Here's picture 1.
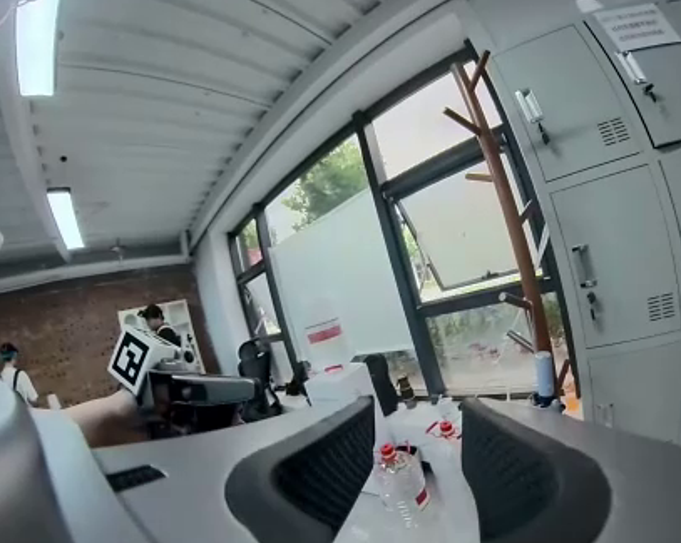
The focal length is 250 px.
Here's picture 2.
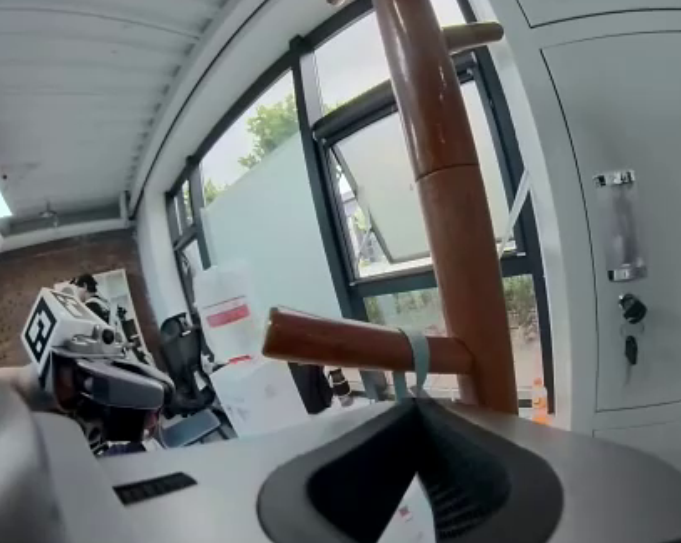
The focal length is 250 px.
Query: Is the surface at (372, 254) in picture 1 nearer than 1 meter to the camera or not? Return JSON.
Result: {"value": false}
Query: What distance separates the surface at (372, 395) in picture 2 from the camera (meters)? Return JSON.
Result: {"value_m": 1.43}
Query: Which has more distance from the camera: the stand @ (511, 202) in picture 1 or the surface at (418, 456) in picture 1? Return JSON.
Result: {"value": "surface at (418, 456) in picture 1"}
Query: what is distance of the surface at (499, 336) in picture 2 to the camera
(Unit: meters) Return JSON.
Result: {"value_m": 0.10}
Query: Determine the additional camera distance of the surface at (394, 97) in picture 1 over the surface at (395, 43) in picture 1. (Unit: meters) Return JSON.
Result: {"value_m": 0.41}
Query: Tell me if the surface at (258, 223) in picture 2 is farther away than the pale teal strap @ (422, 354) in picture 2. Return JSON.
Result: {"value": true}
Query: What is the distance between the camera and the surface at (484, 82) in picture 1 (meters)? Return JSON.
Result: {"value_m": 1.12}
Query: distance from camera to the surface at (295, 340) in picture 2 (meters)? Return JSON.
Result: {"value_m": 0.08}
